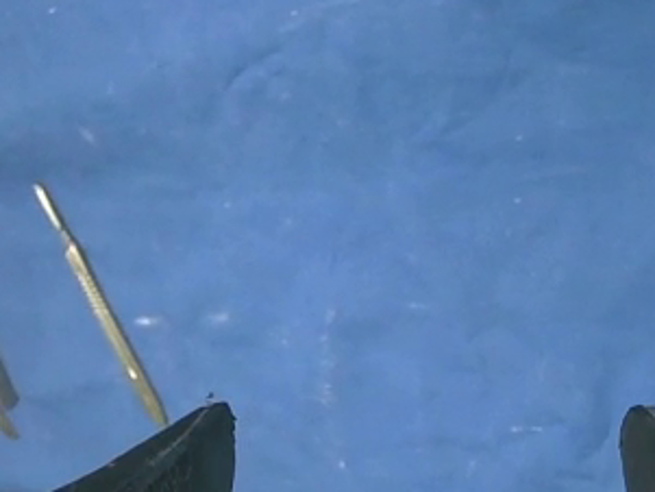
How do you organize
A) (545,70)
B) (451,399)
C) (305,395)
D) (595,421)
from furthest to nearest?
(305,395), (451,399), (595,421), (545,70)

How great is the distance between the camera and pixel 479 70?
26.5 centimetres

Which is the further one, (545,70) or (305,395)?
(305,395)

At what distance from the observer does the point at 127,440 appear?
0.469 metres

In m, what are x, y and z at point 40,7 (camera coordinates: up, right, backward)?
(0.088, -0.106, -0.341)

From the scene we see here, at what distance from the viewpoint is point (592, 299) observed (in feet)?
0.939

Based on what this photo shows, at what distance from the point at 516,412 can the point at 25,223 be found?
9.49 inches

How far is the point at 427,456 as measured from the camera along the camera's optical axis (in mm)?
363

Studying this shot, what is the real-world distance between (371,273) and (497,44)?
0.106 metres

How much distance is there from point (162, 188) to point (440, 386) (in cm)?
13.8

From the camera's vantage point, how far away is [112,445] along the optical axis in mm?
479

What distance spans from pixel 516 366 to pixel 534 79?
0.112 metres

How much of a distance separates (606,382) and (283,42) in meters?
0.163

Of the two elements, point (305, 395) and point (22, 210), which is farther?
point (22, 210)

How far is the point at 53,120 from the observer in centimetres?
36.6

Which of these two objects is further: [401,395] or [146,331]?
[146,331]

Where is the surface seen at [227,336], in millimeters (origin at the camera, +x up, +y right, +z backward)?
(-41, -44, -388)

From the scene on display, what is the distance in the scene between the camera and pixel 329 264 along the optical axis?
337 mm

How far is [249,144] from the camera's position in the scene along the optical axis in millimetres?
324

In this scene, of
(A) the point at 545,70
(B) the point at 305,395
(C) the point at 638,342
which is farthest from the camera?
(B) the point at 305,395

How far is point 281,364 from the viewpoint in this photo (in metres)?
0.380

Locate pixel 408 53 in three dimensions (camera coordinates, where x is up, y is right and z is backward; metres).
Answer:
(0.060, 0.026, -0.273)

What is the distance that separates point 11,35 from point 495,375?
0.229 m
